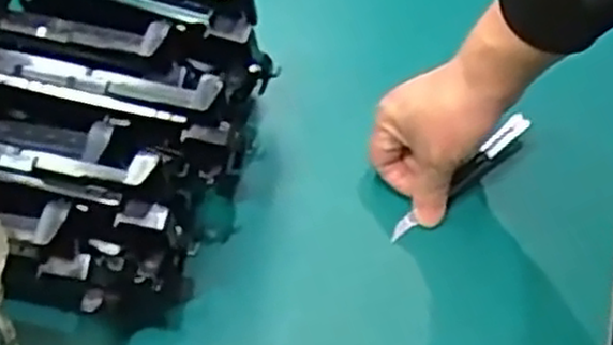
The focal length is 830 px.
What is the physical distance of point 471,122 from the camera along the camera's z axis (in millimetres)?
581

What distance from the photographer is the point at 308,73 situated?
49.21 inches

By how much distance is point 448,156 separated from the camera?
0.598 m

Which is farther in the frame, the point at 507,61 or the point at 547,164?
the point at 547,164

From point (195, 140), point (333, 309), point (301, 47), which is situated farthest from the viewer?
point (301, 47)

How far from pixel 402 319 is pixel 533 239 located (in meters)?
0.126

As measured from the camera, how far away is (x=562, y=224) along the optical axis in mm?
662

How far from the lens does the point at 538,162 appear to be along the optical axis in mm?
688

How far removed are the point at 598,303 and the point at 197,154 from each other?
30.3cm

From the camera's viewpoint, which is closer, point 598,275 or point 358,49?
point 598,275

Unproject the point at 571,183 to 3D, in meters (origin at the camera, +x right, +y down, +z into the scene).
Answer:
(0.203, 0.010, 0.680)

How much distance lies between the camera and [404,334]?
594 millimetres

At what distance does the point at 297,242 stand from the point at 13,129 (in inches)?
8.96

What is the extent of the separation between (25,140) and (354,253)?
0.842 ft

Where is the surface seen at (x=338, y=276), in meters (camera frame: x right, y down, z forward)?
(0.023, 0.077, 0.618)

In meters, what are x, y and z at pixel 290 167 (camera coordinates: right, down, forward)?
(-0.013, -0.004, 0.680)

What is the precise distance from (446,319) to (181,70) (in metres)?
0.256

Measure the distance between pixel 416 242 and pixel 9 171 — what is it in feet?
1.018

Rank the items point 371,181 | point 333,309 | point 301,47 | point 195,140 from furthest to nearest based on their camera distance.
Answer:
point 301,47
point 371,181
point 333,309
point 195,140

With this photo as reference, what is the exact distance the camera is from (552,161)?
689 mm

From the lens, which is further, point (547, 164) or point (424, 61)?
point (424, 61)

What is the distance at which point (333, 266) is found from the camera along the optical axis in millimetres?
622

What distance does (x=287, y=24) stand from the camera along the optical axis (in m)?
1.194
